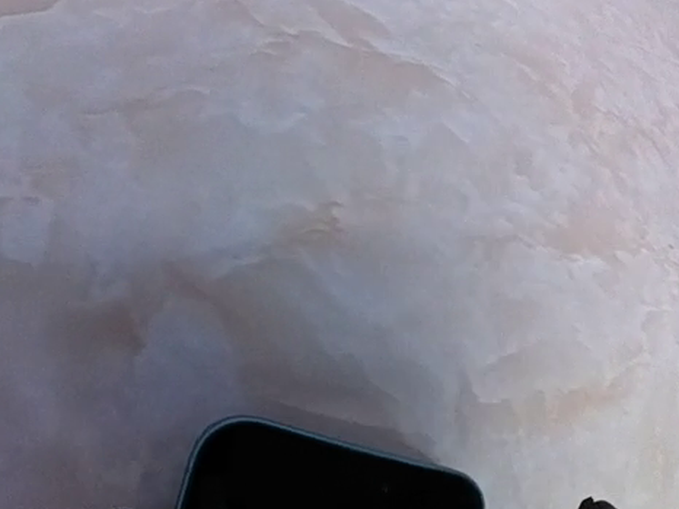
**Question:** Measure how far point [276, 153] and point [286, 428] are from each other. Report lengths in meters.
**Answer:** About 0.068m.

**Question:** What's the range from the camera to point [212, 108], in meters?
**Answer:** About 0.129m.

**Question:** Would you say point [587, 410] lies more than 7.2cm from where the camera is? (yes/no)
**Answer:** Yes.

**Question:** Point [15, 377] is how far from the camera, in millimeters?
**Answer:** About 96mm.

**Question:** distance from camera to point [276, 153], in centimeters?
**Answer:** About 13.2cm.

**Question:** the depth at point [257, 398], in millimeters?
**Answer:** About 112mm.

